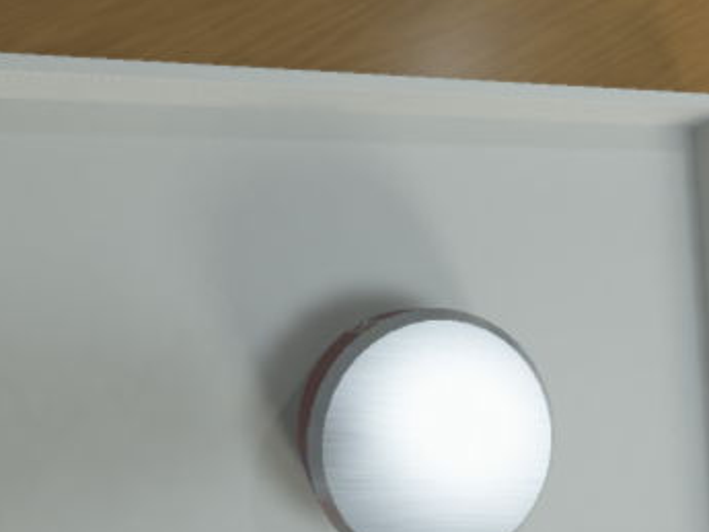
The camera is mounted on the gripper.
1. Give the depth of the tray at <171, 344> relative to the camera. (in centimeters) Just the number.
18.4
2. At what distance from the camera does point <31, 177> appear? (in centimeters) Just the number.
18.1
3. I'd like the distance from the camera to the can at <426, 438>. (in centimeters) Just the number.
16.5
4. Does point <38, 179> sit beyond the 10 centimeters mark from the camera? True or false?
True.
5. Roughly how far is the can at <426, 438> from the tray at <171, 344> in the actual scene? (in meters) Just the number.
0.093
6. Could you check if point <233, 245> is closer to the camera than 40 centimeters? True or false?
True.
